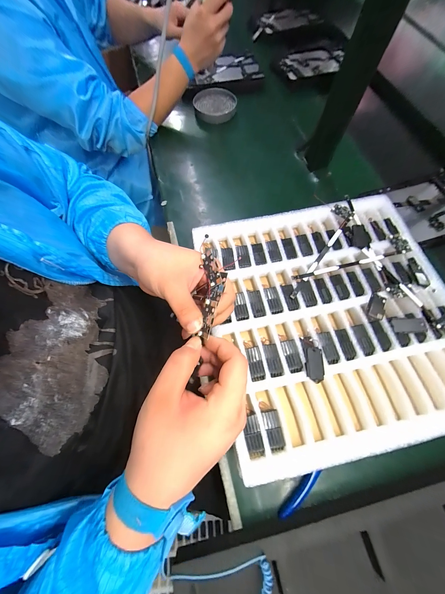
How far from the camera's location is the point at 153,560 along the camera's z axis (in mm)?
165

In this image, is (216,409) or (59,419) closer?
(216,409)

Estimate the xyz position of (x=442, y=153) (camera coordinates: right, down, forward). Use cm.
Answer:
(62.1, -40.7, 61.0)

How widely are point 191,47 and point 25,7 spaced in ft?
1.01

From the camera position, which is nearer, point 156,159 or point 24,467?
point 24,467

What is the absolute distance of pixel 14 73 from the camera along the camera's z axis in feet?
1.38

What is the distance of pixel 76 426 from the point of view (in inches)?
8.48

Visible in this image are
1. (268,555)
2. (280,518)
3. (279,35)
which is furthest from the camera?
(279,35)

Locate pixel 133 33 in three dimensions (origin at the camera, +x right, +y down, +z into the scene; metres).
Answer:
(-0.265, -0.785, 0.643)

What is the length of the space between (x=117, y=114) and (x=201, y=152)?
0.20 m

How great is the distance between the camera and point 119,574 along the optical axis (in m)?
0.15

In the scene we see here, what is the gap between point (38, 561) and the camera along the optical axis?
7.59 inches

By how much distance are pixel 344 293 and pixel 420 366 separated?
0.13 meters

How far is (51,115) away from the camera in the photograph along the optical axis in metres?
0.48

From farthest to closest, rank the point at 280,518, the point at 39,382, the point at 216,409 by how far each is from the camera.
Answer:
the point at 280,518, the point at 39,382, the point at 216,409

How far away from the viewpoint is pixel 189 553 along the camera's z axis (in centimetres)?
25.9

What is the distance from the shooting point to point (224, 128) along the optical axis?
584 millimetres

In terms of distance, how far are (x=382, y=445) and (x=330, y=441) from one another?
54 millimetres

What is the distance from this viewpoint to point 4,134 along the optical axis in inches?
8.67

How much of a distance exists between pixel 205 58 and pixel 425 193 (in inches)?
23.20

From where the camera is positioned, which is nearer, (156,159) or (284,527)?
(284,527)

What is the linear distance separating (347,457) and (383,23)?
0.59m

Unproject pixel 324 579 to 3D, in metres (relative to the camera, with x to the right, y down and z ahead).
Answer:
(0.120, 0.333, 0.254)
